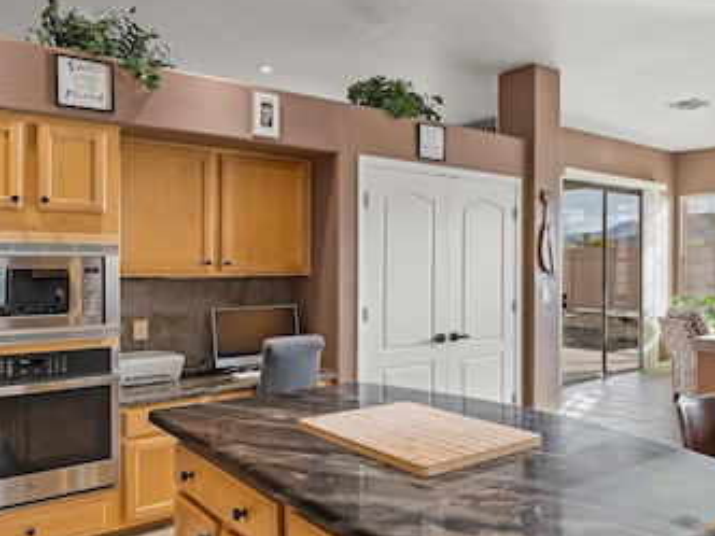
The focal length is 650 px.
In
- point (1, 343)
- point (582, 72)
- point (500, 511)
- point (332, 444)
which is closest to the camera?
point (500, 511)

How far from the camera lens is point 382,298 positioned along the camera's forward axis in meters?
4.23

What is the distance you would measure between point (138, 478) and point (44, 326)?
2.97 feet

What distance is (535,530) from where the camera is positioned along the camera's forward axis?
117 centimetres

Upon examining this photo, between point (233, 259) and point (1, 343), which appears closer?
point (1, 343)

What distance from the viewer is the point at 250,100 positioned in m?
3.73

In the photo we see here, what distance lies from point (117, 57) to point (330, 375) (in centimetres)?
203

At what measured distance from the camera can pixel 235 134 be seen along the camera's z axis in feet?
12.1

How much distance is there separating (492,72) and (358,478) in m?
4.14

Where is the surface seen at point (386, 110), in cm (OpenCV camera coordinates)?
(21, -100, 421)

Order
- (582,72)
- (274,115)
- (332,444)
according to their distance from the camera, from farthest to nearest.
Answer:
(582,72)
(274,115)
(332,444)

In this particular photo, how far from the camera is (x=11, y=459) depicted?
3226 mm

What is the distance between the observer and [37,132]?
3.27 meters

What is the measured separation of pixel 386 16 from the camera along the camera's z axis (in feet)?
13.0

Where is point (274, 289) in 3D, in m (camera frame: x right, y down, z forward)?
(-0.52, 0.15, 4.54)

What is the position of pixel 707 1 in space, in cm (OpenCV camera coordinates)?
(198, -151, 344)

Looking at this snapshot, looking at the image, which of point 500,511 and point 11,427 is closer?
point 500,511

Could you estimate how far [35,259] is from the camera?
3235mm

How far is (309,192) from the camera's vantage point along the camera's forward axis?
4.30 m

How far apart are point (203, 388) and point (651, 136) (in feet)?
19.3

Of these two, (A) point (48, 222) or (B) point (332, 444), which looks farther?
(A) point (48, 222)

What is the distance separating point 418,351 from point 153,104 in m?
2.17

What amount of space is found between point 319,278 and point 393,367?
0.74 meters
